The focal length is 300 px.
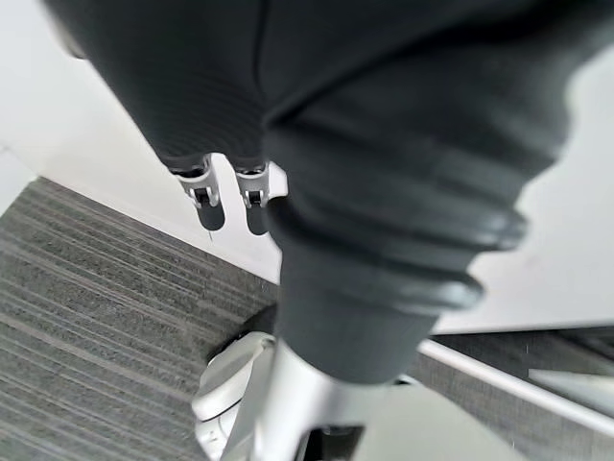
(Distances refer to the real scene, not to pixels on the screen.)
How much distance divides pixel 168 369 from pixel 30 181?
0.471 metres

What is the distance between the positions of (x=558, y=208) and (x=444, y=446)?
16.0 cm

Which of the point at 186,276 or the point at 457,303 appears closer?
the point at 457,303

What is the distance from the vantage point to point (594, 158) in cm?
14.5

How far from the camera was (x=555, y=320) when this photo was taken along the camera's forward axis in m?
0.323

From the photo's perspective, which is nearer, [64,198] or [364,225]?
[364,225]

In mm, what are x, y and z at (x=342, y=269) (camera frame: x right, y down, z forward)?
(7, 5, 74)

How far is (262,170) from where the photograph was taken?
139 mm

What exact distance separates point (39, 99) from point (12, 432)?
0.553 meters

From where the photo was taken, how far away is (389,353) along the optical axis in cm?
8.9

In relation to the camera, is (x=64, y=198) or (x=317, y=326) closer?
(x=317, y=326)

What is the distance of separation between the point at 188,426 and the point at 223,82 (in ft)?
2.071

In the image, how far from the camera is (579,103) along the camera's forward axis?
126 mm

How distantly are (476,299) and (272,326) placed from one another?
55.2 cm

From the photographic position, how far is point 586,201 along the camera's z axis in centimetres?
17.1

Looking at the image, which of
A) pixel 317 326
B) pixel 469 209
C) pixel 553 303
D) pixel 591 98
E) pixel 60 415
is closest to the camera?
pixel 469 209

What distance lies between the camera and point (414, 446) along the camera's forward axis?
10.8 centimetres

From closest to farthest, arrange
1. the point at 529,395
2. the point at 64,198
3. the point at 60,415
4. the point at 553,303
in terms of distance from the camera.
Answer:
the point at 553,303, the point at 60,415, the point at 64,198, the point at 529,395

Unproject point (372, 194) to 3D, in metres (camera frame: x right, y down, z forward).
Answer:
(0.012, -0.011, 0.063)

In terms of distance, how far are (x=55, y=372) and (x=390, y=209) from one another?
0.709 meters

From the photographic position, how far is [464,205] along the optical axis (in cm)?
6.1

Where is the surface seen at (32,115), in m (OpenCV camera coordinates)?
(-0.374, -0.176, 0.398)

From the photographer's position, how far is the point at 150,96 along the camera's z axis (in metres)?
0.072
